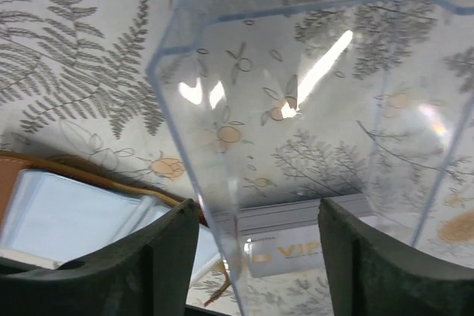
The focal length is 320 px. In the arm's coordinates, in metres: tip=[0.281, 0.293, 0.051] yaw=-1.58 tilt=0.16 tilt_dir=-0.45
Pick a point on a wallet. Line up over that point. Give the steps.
Wallet: pixel (9, 161)
Going straight down, the gripper lands at: (253, 143)
Offset right in the picture ≈ -0.131 m
Offset up in the picture ≈ 0.002 m
Picture right, in the arm's axes = (cos(yaw), sin(yaw)) = (cos(-1.58), sin(-1.58)) = (-0.009, -1.000)
Picture up, in the arm's axes = (-sin(yaw), cos(yaw)) = (1.000, -0.009)
Move = offset right · picture right + offset up · picture up = -0.131 · (-0.009, -1.000) + 0.002 · (1.000, -0.009) = (0.003, 0.131) m
New position = tip + move = (0.281, 0.293) + (0.003, 0.131) = (0.284, 0.424) m
Distance to move = √(0.003² + 0.131²) = 0.131 m
Lined up to begin with (within 0.02 m)? 0.131 ≥ 0.02, so no
